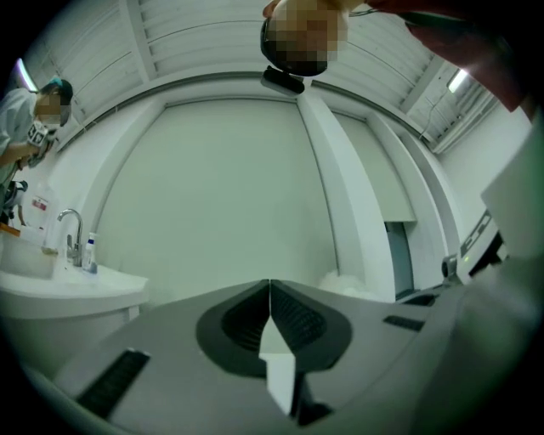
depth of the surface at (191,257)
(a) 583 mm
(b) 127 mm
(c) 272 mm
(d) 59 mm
a

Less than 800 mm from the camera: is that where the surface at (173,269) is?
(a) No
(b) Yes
b

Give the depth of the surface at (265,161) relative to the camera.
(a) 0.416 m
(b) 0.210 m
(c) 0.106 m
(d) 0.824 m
d

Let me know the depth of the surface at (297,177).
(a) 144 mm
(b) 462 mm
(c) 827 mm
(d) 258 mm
c

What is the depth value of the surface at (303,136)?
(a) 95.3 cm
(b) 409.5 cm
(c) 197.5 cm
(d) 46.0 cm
a

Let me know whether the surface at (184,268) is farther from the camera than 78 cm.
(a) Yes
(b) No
b

